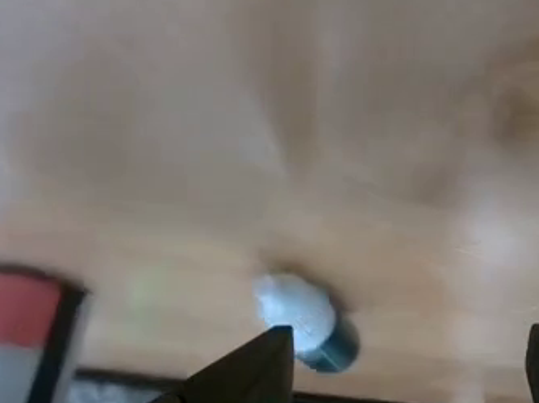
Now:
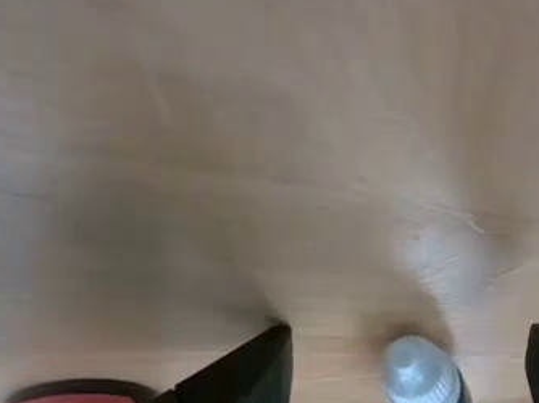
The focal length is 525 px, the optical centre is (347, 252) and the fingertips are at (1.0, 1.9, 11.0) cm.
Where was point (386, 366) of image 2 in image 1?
[262, 291]
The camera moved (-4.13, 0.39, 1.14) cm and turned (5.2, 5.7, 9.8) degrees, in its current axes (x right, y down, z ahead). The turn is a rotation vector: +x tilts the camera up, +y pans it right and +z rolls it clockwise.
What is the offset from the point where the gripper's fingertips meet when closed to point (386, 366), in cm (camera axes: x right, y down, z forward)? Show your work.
Match in image 1: (262, 291)
Lens distortion: small
With the camera's turn undone = (262, 291) rotated by (-5.2, -5.7, -9.8) degrees = (219, 360)
Shift in x = 219 - 386 = -167 px
Pixels from centre = 219 - 347 = -128 px
Depth = (focal length * move right - pixels from centre * move ahead) / shift = (525 * (-4.13) - (-128) * 1.14) / (-167) = (-2168.25 - (-145.92)) / (-167) = -2022.33 / (-167) = 12.1 cm
Right of the camera = (x - centre x) * depth / focal length = (386 - 347) * 12.1 / 525 = 0.9 cm
Down from the camera = (y - centre y) * depth / focal length = (366 - 252) * 12.1 / 525 = 2.6 cm
Offset = (right, down, depth) - fingertips = (0.9, 2.6, 12.1) - (1.0, 1.9, 11.0) = (-0.1, 0.7, 1.1) cm
Between the fingers? maybe
